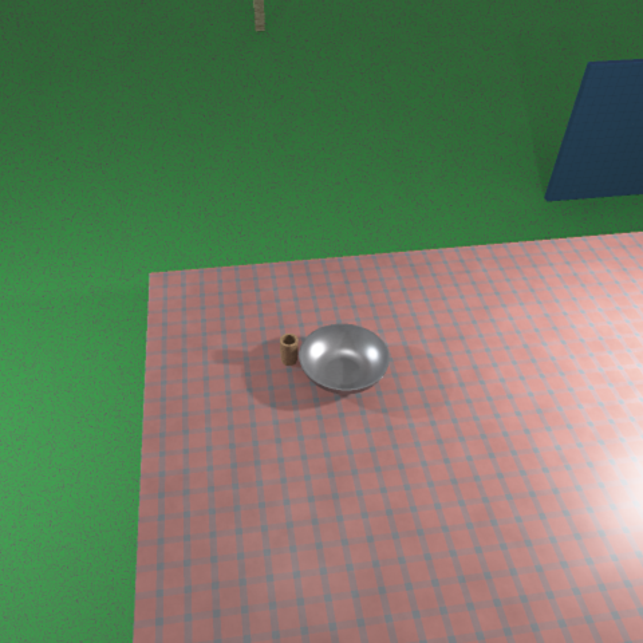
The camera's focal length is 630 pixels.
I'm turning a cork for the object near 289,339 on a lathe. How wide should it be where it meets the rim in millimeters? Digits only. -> 24
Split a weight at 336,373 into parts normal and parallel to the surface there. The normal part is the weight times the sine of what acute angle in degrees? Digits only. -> 90
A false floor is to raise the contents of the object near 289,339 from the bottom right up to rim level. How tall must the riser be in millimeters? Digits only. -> 45
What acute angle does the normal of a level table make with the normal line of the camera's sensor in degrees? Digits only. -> 46
